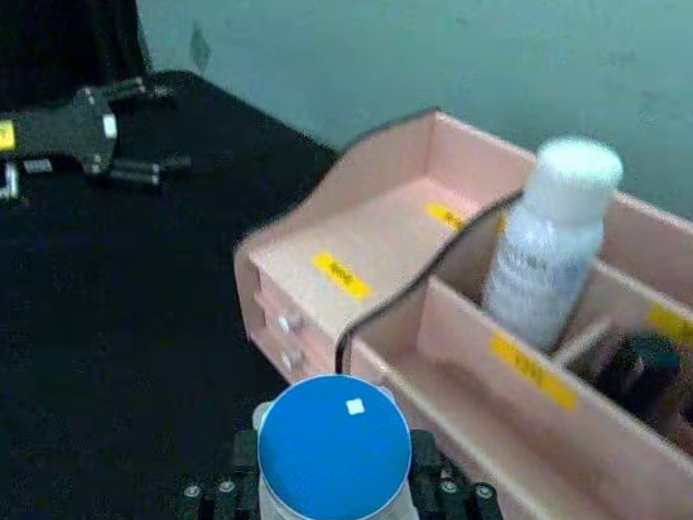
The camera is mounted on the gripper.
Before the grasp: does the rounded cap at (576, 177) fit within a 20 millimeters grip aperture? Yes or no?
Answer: No.
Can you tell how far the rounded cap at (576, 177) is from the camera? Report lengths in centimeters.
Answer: Roughly 20.6 centimeters.
